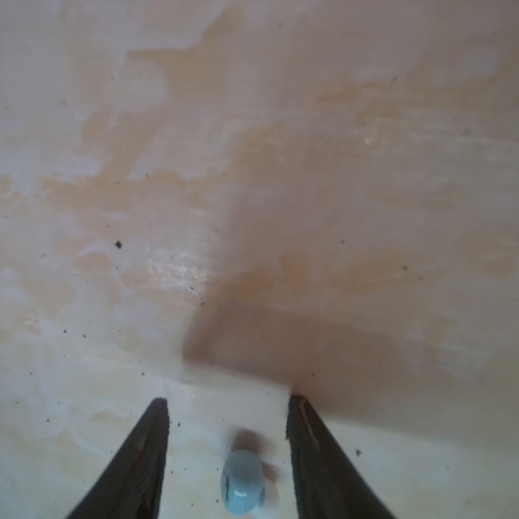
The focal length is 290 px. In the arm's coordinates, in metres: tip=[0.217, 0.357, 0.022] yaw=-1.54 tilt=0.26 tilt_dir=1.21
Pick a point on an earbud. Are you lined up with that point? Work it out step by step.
Earbud: at (242, 485)
Going straight down, the gripper lands at: (233, 393)
Offset right in the picture ≈ 0.006 m
Offset up in the picture ≈ -0.027 m
Picture right, in the arm's axes = (cos(yaw), sin(yaw)) = (cos(-1.54), sin(-1.54)) = (0.031, -1.000)
Picture up, in the arm's axes = (-sin(yaw), cos(yaw)) = (1.000, 0.031)
Move = offset right × picture right + offset up × picture up = 0.006 × (0.031, -1.000) + (-0.027) × (1.000, 0.031) = (-0.027, -0.007) m
Target = tip + move = (0.217, 0.357) + (-0.027, -0.007) = (0.190, 0.350) m
Length of the move = √((-0.027)² + (-0.007)²) = 0.028 m
Lined up (within 0.02 m)? 0.028 ≥ 0.02, so no
